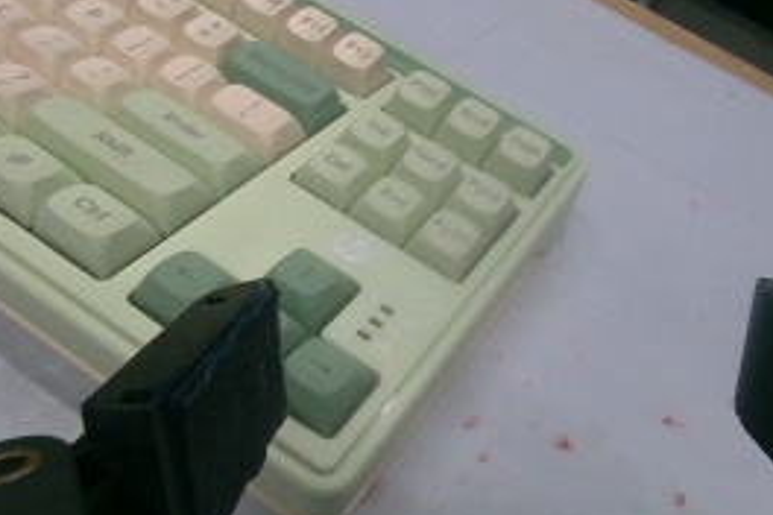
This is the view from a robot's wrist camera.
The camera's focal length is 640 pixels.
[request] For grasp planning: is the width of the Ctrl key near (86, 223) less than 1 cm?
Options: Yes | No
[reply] No
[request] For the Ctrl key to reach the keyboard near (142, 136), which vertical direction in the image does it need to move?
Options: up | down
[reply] up
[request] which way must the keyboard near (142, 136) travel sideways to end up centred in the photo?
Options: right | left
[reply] right
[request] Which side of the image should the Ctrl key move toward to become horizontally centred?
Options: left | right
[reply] right
